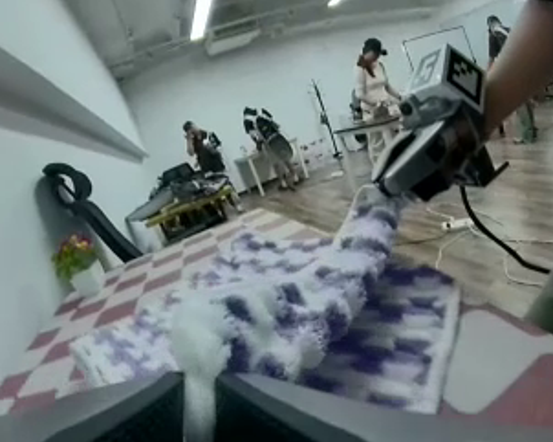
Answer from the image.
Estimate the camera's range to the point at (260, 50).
5.01 m
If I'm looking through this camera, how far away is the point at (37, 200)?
0.68 m
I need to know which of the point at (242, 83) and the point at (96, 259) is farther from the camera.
the point at (242, 83)
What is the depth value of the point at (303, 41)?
5.21 m
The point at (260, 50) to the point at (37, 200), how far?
5.44 m
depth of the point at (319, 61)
5.34 m
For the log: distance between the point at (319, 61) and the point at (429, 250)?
4.93 m
